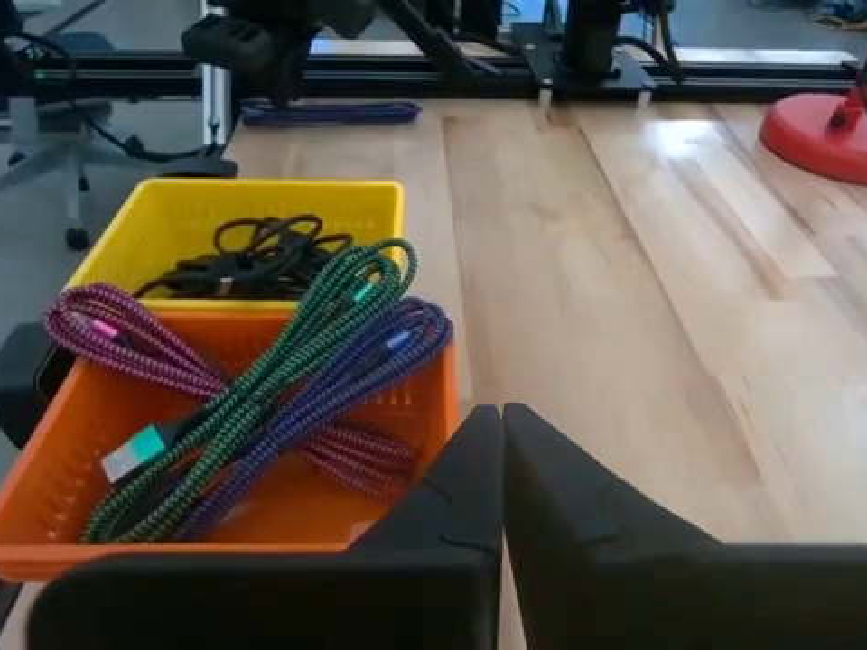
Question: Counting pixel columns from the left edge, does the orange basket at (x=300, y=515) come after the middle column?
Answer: no

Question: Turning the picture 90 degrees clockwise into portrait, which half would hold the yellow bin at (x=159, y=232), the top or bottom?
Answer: top

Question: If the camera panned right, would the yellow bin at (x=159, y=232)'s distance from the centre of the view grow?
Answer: yes

